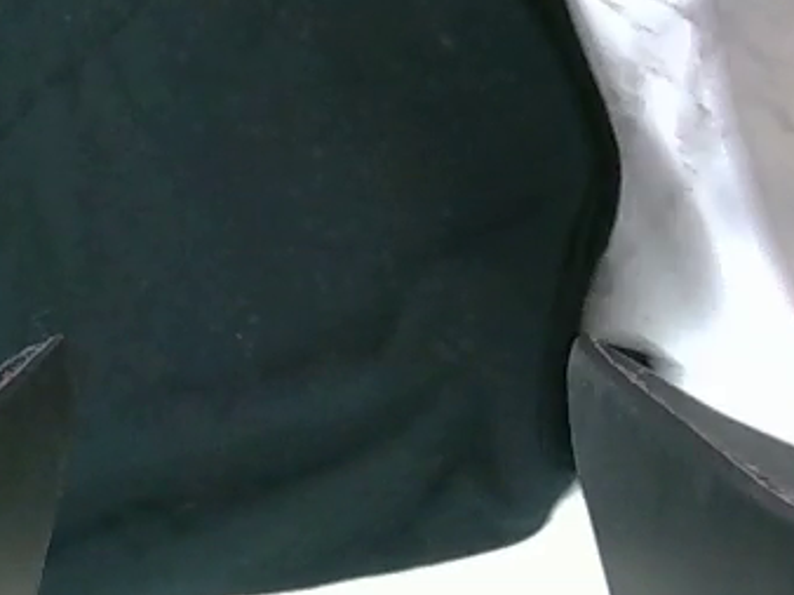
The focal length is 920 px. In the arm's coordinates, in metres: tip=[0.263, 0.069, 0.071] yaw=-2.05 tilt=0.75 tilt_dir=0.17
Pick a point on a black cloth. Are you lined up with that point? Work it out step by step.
Black cloth: at (109, 10)
Spot straight below the gripper: (460, 260)
Error right in the image ≈ -0.093 m
Error up in the image ≈ 0.052 m
Image right, in the arm's axes = (cos(yaw), sin(yaw)) = (cos(-2.05), sin(-2.05)) = (-0.461, -0.887)
Image up, in the arm's axes = (-sin(yaw), cos(yaw)) = (0.887, -0.461)
Move = error right * image right + error up * image up = -0.093 * (-0.461, -0.887) + 0.052 * (0.887, -0.461) = (0.089, 0.059) m
Goal = tip + move = (0.263, 0.069) + (0.089, 0.059) = (0.352, 0.128) m
Length of the move = sqrt(0.089^2 + 0.059^2) = 0.107 m
Lined up (within 0.02 m)? 0.107 >= 0.02, so no
